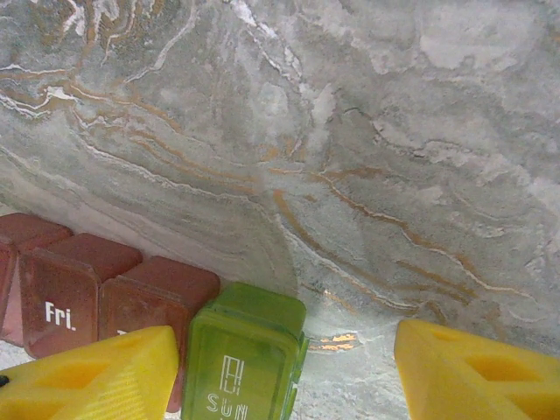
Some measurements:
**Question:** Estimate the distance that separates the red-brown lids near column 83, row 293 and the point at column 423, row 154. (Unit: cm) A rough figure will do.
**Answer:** 10 cm.

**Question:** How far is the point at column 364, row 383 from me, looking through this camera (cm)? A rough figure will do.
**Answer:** 11 cm.

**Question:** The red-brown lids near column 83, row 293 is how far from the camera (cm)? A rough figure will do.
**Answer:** 10 cm.

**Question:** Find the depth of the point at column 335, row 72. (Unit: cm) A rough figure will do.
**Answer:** 9 cm.

